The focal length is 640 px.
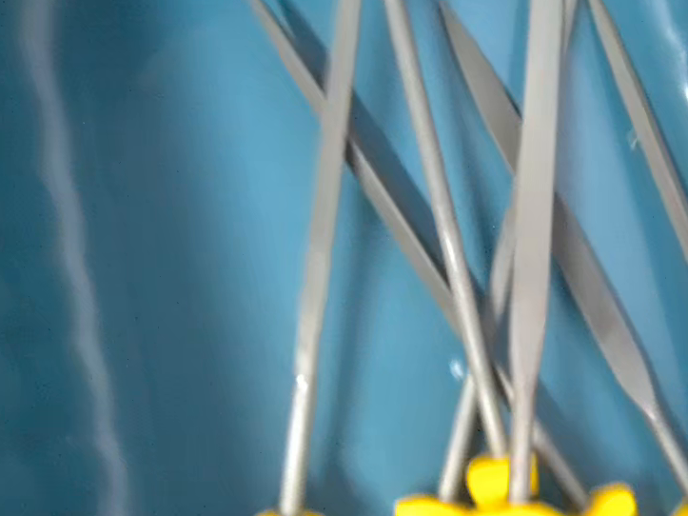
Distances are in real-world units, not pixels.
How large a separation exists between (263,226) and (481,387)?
54 mm

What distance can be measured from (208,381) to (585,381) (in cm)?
7.6

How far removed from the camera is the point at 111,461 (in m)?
0.126

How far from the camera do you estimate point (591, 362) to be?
5.10 inches

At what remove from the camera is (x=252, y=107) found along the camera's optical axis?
0.144 meters

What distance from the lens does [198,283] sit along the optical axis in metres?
0.135

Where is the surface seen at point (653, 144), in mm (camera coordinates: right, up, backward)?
(71, 24, -135)

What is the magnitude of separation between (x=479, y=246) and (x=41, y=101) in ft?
0.286

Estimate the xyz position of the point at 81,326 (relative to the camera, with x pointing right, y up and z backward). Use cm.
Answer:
(-4.5, -1.2, -12.9)

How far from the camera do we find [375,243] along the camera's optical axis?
5.41 inches

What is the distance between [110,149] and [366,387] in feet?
0.220

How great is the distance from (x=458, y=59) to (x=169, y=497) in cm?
10.2

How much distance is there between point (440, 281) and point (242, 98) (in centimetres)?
5.6

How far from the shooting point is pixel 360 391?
0.131m

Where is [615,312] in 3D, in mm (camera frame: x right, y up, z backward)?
(59, -11, -128)

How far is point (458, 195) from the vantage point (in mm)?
138

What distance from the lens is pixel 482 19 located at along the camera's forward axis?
5.76 inches

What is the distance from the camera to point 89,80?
142mm
